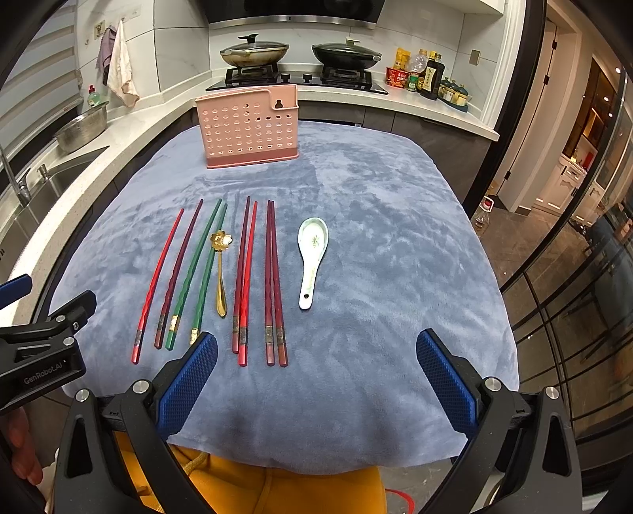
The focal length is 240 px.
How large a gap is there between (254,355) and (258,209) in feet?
0.696

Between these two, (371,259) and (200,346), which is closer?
(200,346)

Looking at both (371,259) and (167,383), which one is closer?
(167,383)

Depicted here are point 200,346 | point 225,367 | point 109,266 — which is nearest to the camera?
point 200,346

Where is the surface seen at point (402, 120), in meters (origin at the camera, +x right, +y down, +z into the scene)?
(0.336, -0.577, 0.811)

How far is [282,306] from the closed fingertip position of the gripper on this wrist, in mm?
132

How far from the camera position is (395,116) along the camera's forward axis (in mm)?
797

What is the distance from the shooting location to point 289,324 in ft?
0.798

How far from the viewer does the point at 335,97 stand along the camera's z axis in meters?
0.741

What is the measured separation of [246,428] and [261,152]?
43.7 centimetres

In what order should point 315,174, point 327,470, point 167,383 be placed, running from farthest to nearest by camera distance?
point 315,174 > point 327,470 > point 167,383

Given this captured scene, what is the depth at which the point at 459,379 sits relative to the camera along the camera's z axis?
7.0 centimetres

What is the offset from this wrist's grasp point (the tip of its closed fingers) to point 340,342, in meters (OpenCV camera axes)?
(0.021, 0.039, 0.104)

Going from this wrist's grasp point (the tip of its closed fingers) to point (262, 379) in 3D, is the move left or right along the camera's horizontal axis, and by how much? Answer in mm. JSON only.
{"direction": "left", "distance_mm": 53}

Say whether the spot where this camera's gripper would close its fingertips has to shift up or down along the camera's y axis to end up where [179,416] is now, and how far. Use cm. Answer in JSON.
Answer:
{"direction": "down", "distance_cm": 1.9}

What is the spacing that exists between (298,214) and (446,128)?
89.7 cm

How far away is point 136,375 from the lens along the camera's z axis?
188 mm

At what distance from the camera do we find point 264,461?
0.527 feet

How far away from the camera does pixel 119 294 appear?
24.3cm

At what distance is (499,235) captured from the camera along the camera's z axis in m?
1.583

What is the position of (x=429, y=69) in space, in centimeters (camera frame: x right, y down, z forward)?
(55.1, -96.8, 82.2)

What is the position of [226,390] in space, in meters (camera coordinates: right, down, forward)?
(-0.086, 0.117, 0.197)

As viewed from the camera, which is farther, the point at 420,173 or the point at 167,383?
the point at 420,173

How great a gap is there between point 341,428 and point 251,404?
83mm

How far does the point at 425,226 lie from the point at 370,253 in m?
0.111

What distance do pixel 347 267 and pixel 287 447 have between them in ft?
0.676

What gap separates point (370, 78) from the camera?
845 millimetres
